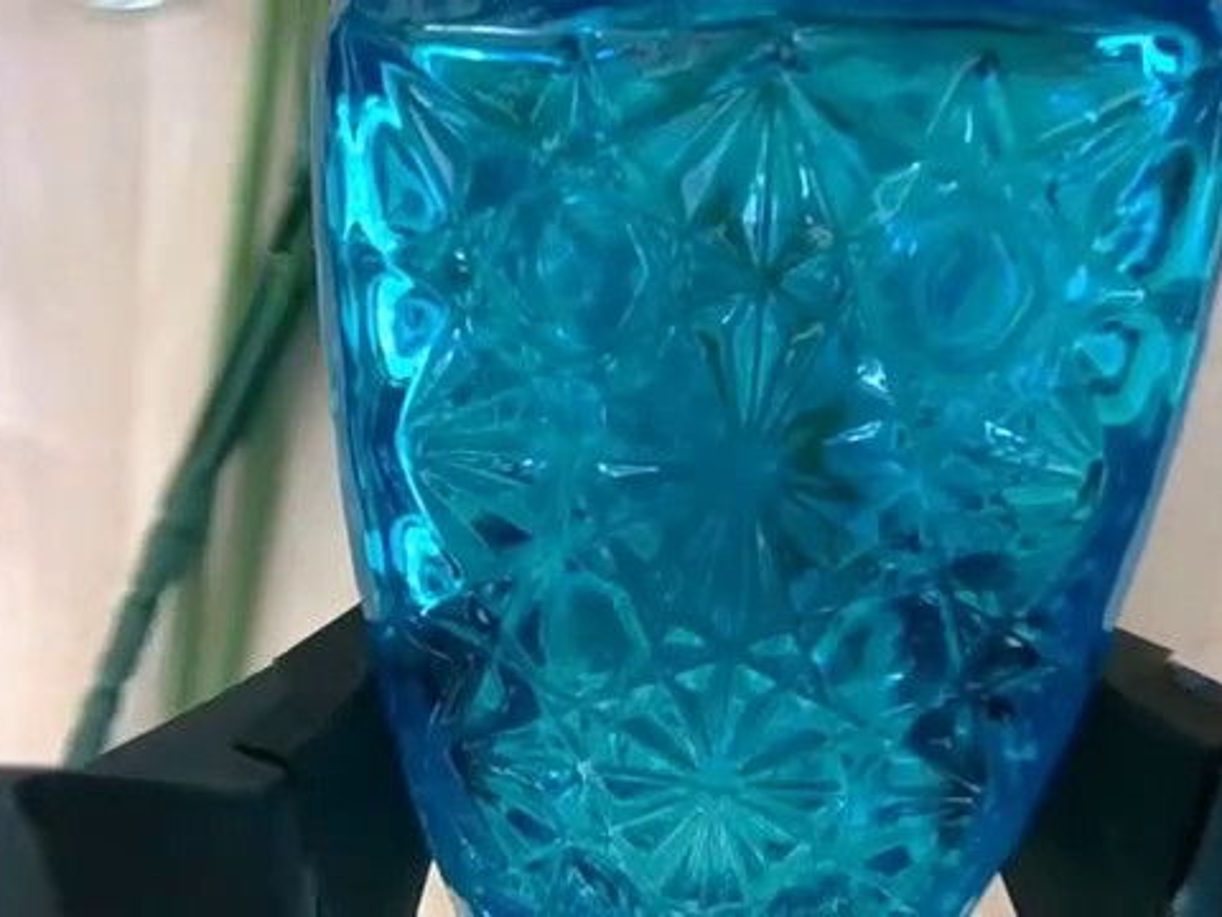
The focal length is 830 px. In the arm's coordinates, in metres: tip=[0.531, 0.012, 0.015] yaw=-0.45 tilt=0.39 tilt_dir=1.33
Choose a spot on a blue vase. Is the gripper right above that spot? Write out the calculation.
Blue vase: pixel (767, 383)
Where the gripper would land: (696, 611)
Error right in the image ≈ 0.005 m
Error up in the image ≈ 0.024 m
Image right, in the arm's axes = (cos(yaw), sin(yaw)) = (cos(-0.45), sin(-0.45)) = (0.900, -0.435)
Image up, in the arm's axes = (-sin(yaw), cos(yaw)) = (0.435, 0.900)
Move = error right * image right + error up * image up = 0.005 * (0.900, -0.435) + 0.024 * (0.435, 0.900) = (0.015, 0.019) m
Goal = tip + move = (0.531, 0.012) + (0.015, 0.019) = (0.546, 0.031) m
Distance to move = sqrt(0.015^2 + 0.019^2) = 0.024 m
Lined up (within 0.02 m)? 0.024 >= 0.02, so no
